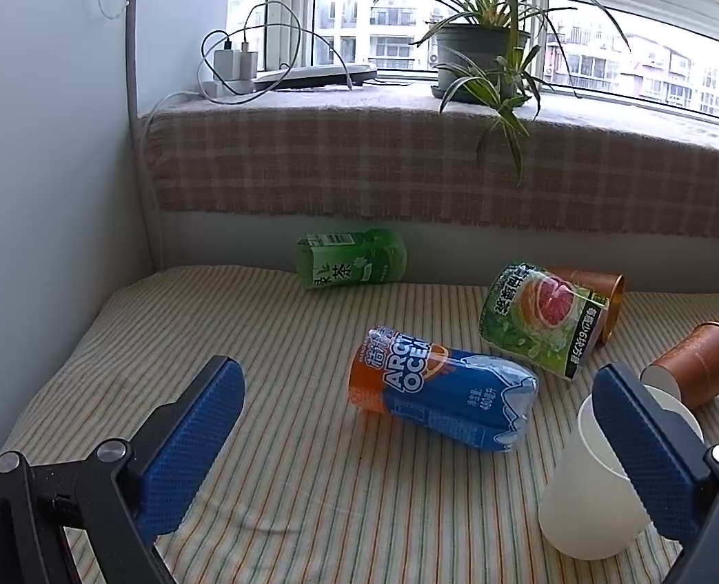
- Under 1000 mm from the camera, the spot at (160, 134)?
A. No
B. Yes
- B
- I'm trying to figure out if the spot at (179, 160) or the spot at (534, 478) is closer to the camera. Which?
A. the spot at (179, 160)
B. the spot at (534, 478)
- B
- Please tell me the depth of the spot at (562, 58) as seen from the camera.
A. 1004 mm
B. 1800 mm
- A
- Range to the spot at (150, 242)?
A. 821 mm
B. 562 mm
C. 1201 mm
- B
